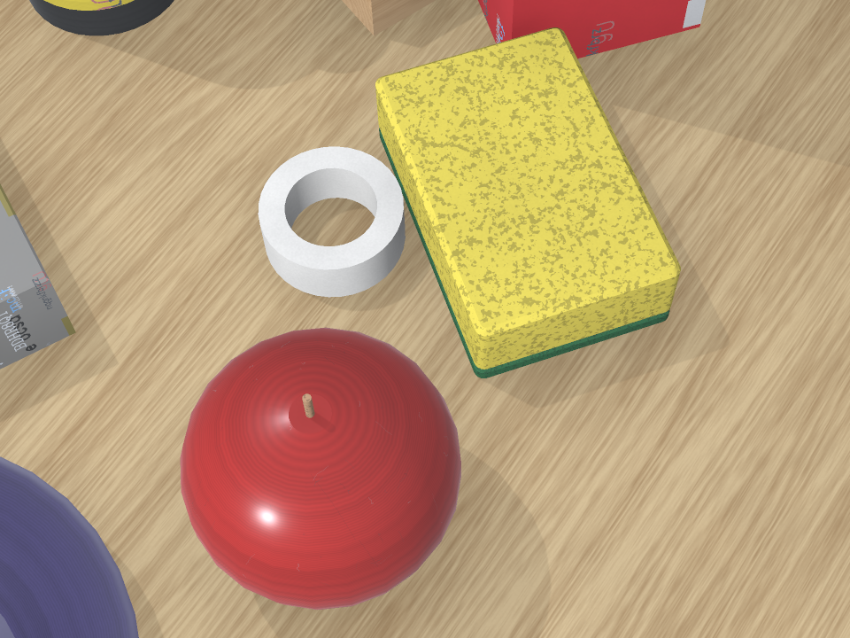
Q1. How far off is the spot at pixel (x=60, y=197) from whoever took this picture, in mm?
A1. 526 mm.

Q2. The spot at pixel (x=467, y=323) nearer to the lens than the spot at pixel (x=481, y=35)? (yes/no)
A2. Yes.

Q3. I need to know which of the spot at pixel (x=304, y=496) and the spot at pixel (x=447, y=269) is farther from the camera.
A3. The spot at pixel (x=447, y=269).

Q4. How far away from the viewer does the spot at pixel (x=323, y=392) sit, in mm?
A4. 402 mm.

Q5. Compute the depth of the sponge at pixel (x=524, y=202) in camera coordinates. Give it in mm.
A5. 481 mm.

